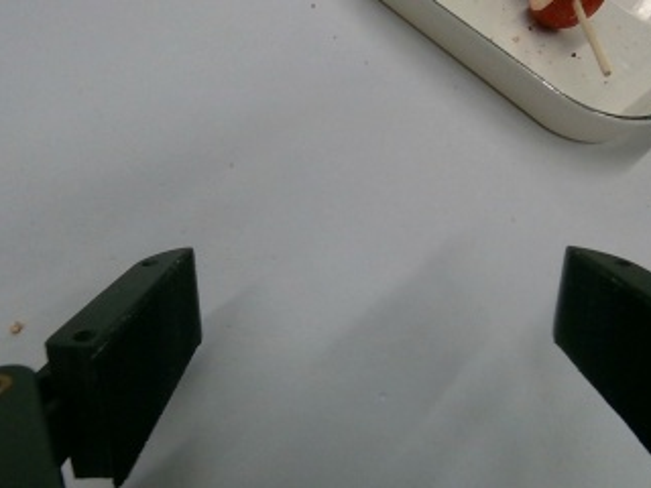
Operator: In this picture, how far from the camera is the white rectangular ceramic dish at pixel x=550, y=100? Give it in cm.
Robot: Somewhere near 15.2cm.
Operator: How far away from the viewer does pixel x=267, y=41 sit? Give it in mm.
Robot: 173mm, roughly.
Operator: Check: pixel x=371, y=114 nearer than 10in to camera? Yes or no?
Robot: Yes.
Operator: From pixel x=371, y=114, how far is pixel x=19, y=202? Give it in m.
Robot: 0.114m
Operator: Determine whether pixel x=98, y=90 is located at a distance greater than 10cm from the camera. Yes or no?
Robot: Yes.
